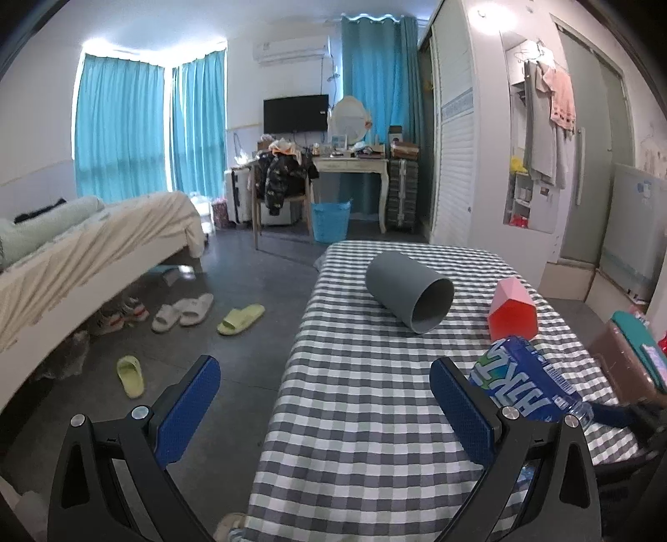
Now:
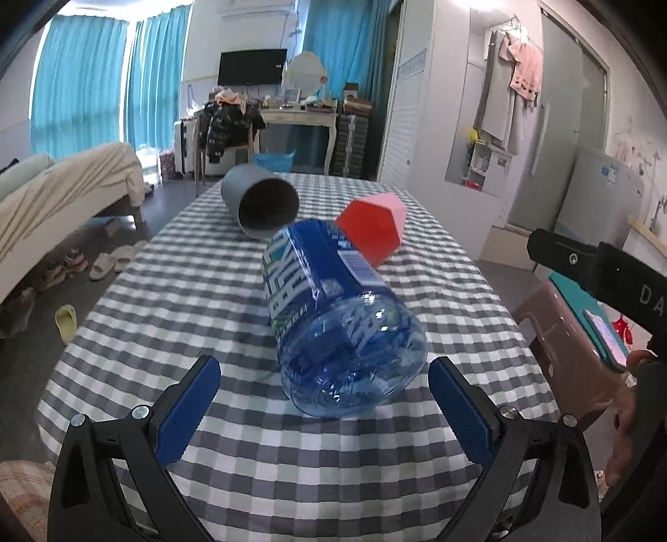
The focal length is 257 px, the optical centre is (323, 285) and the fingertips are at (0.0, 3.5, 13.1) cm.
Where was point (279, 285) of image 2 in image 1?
[511, 400]
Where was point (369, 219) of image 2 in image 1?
[518, 314]
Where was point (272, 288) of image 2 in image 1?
[501, 401]
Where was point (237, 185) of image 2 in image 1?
[396, 281]
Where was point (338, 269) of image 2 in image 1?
[552, 385]
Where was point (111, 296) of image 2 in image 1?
[294, 410]
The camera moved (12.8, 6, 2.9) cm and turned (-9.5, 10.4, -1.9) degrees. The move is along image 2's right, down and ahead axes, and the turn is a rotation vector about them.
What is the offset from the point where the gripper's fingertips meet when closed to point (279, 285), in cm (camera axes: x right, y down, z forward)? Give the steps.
Match in image 1: (511, 400)
Lens distortion: too large to triangulate
Estimated depth ~ 13.2 cm
Right of the camera = (x - centre x) * depth / focal length = (279 - 323) * 13.2 / 257 = -2.3 cm
Down from the camera = (y - centre y) * depth / focal length = (285 - 285) * 13.2 / 257 = 0.0 cm
From the fingertips = (right, down, depth) - fingertips = (-2.3, 0.0, 13.2) - (0.0, 3.5, 13.1) = (-2.3, -3.5, 0.1) cm
Between the fingers? no
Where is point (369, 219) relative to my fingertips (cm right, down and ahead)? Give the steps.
Match in image 1: (518, 314)
Lens distortion: too large to triangulate
Estimated depth ~ 23.2 cm
Right of the camera ~ 4.3 cm
Down from the camera ~ -6.2 cm
From the fingertips = (right, down, depth) - fingertips = (4.3, -6.2, 23.2) - (0.0, 3.5, 13.1) = (4.3, -9.7, 10.1) cm
Between the fingers? no
